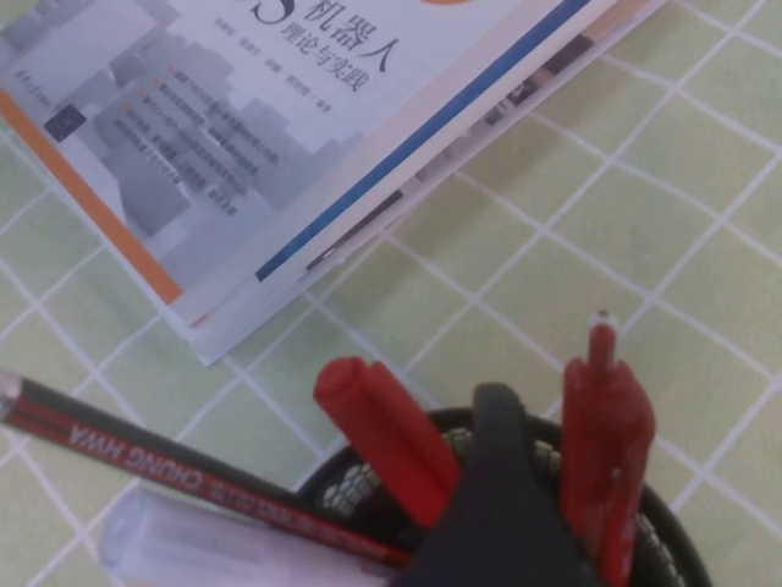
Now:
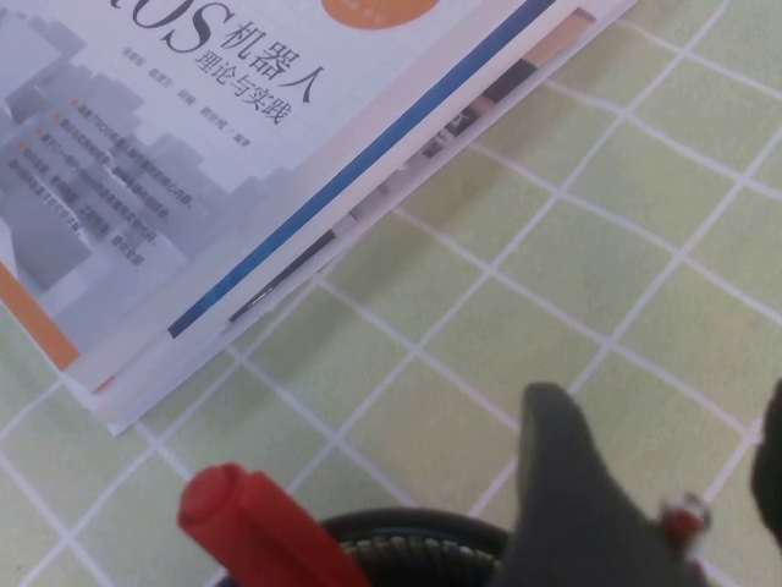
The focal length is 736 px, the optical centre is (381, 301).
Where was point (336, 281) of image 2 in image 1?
[402, 237]
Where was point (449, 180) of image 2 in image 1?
[508, 146]
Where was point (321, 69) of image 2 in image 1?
[396, 41]
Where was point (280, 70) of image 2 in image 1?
[358, 41]
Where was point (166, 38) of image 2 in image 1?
[254, 10]
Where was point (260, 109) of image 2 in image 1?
[340, 77]
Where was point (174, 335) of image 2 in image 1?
[260, 279]
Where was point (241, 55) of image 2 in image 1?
[322, 27]
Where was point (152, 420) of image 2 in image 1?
[238, 354]
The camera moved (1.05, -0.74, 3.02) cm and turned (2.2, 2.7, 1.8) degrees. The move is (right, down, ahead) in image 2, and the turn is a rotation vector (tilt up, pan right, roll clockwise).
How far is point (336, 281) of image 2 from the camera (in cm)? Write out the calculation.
Same point in image 1: (402, 237)
Lens distortion: small
With the camera's turn undone = (402, 237) rotated by (-2.2, -2.7, -1.8) degrees = (366, 265)
Shift in x = 366 - 336 = 30 px
Pixels from centre = 366 - 381 = -15 px
Depth = (focal length * move right - pixels from centre * move ahead) / shift = (736 * 1.05 - (-15) * 3.02) / 30 = (772.8 - (-45.3)) / 30 = 818.1 / 30 = 27.3 cm
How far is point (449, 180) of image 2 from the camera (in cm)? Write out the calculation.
Same point in image 1: (508, 146)
Lens distortion: small
With the camera's turn undone = (508, 146) rotated by (-2.2, -2.7, -1.8) degrees = (467, 173)
Shift in x = 467 - 449 = 18 px
Pixels from centre = 467 - 381 = 86 px
Depth = (focal length * move right - pixels from centre * move ahead) / shift = (736 * 1.05 - 86 * 3.02) / 18 = (772.8 - 259.72) / 18 = 513.08 / 18 = 28.5 cm
